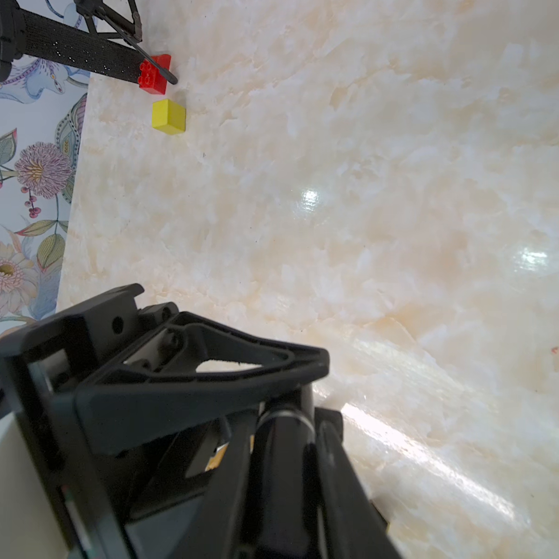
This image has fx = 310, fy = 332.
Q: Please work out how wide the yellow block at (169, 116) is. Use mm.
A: I'd put it at 41 mm.
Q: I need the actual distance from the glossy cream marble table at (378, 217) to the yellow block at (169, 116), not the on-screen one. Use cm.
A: Best guess: 28.2 cm.
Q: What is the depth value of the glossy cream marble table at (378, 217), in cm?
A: Around 27.8 cm.
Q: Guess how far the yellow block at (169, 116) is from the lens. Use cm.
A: About 38.5 cm from the camera.
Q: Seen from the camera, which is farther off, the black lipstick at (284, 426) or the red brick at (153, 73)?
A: It's the red brick.
